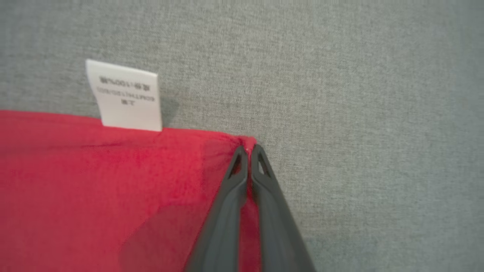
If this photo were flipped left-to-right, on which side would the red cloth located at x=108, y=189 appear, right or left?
Right
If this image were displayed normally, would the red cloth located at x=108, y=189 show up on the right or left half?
Left
